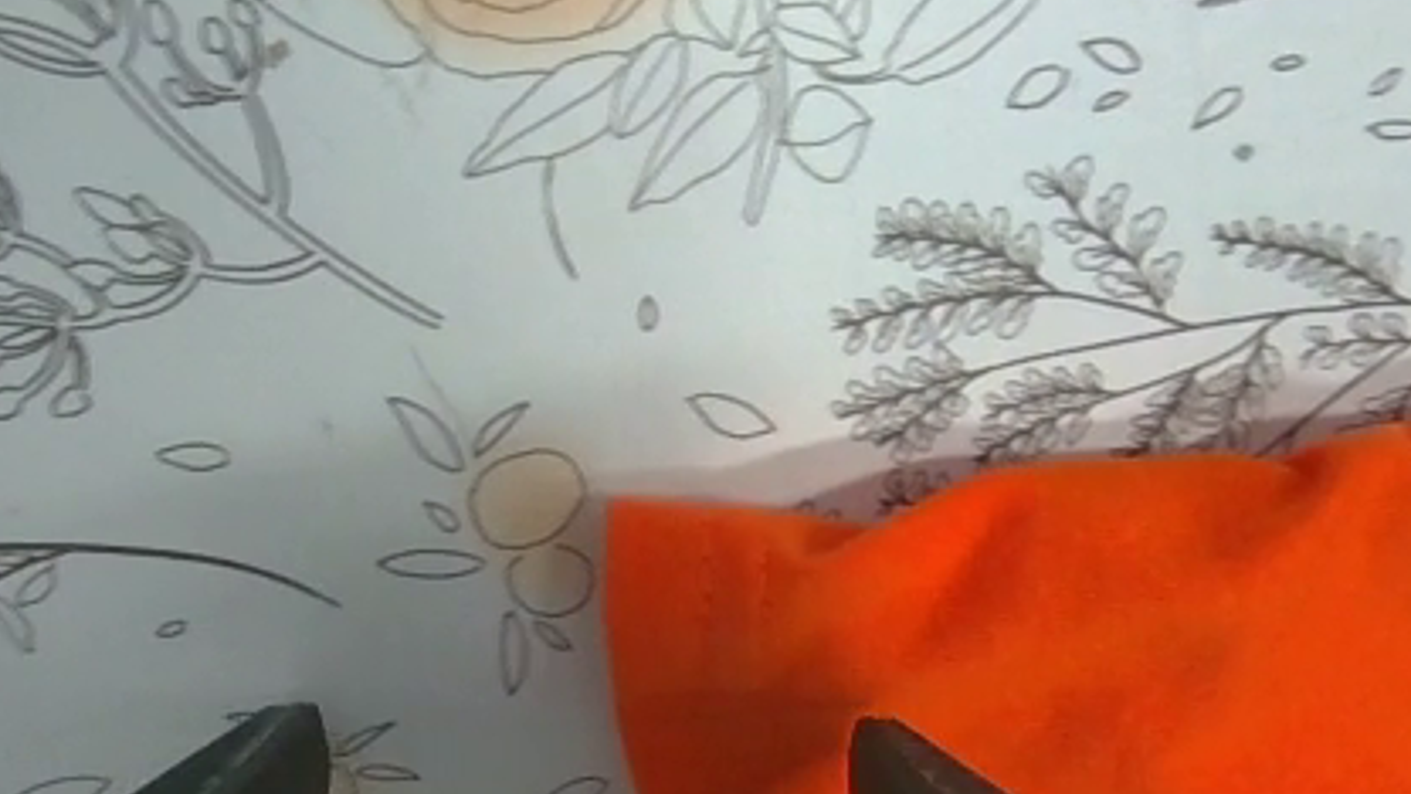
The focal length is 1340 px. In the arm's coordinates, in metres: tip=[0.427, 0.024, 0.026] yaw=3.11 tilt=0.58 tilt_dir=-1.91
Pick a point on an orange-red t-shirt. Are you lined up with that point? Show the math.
Orange-red t-shirt: pixel (1232, 676)
Spot straight below the gripper: (570, 715)
Error right in the image ≈ 0.080 m
Error up in the image ≈ 0.003 m
Image right, in the arm's axes = (cos(yaw), sin(yaw)) = (cos(3.11), sin(3.11)) = (-1.000, 0.032)
Image up, in the arm's axes = (-sin(yaw), cos(yaw)) = (-0.032, -1.000)
Move = error right × image right + error up × image up = 0.080 × (-1.000, 0.032) + 0.003 × (-0.032, -1.000) = (-0.080, 0.000) m
Target = tip + move = (0.427, 0.024) + (-0.080, 0.000) = (0.347, 0.024) m
Distance to move = √((-0.080)² + 0.000²) = 0.080 m
Lined up (within 0.02 m)? 0.080 ≥ 0.02, so no
